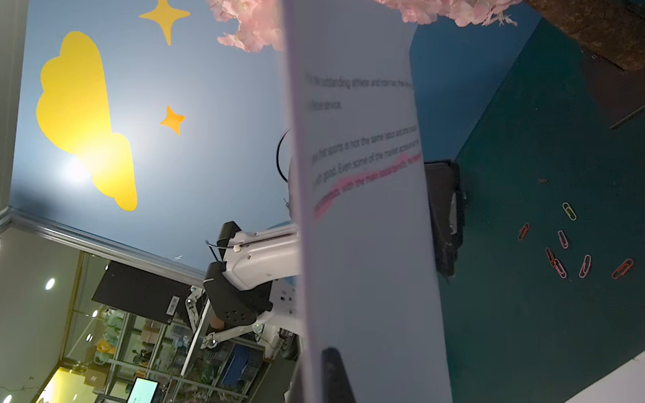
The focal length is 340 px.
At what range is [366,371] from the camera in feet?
0.327

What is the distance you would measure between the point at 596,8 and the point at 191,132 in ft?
2.440

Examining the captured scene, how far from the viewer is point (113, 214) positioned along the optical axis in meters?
0.878

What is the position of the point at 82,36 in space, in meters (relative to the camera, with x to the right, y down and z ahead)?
(-0.506, -0.325, 0.679)

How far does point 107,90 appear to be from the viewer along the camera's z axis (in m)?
0.731

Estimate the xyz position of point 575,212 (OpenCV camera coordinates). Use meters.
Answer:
(0.348, 0.013, 0.481)

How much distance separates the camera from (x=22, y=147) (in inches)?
30.59

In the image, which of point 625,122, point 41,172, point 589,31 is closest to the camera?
point 589,31

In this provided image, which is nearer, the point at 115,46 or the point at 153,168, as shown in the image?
the point at 115,46

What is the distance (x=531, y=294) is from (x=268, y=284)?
0.385 meters

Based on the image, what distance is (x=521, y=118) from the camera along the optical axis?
63.2cm

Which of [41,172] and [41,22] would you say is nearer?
[41,22]

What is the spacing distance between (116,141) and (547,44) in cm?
93.4

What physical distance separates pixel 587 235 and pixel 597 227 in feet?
0.048

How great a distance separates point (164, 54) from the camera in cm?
70.1

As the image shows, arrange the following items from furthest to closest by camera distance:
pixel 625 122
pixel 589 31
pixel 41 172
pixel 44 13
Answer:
pixel 41 172 → pixel 44 13 → pixel 625 122 → pixel 589 31

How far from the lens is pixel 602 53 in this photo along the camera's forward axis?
0.446 m

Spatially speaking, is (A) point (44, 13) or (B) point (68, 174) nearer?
(A) point (44, 13)

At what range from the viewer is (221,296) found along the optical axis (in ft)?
1.683

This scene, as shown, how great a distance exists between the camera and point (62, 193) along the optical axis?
0.838 meters

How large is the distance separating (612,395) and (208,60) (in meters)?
0.800

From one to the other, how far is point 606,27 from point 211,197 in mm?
798

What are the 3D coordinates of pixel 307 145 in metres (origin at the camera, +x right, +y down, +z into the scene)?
(-0.004, -0.013, 0.084)
